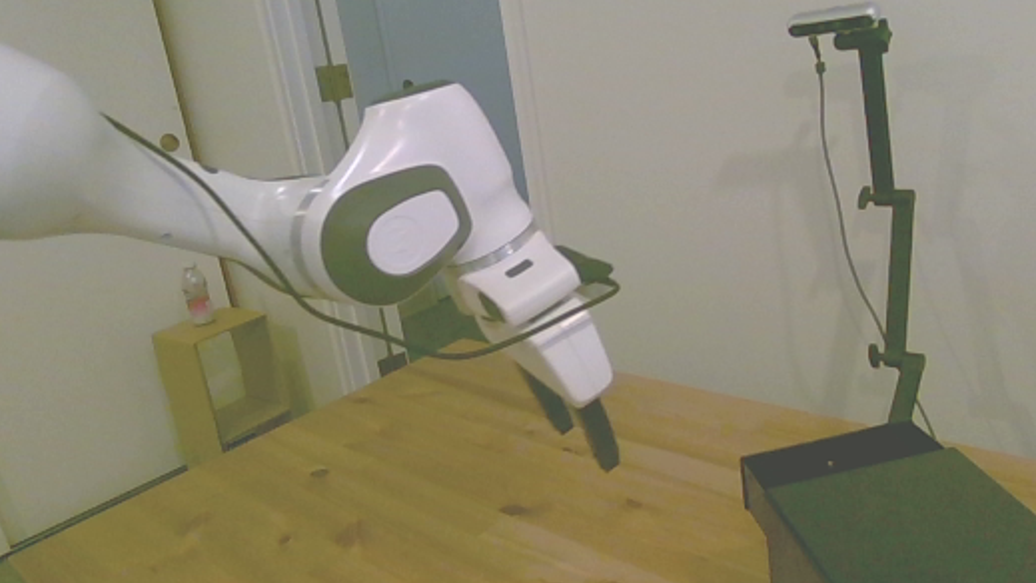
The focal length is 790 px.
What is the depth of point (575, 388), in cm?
57.7
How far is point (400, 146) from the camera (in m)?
0.55
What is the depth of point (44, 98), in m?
0.40
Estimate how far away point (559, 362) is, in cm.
57.0
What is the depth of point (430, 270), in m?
0.53
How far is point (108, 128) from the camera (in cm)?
44.2
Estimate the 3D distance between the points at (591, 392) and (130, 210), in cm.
33.5
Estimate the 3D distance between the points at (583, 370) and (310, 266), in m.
0.21
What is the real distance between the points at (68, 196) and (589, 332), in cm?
33.3
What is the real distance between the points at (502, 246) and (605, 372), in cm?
12.2
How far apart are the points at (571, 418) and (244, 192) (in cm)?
35.3
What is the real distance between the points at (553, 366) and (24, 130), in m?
0.34
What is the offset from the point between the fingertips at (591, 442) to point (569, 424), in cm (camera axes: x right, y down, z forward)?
-2.1, -0.9, 3.3
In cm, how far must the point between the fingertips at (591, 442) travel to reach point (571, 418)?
4.1
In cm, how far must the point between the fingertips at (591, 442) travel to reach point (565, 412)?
4.3
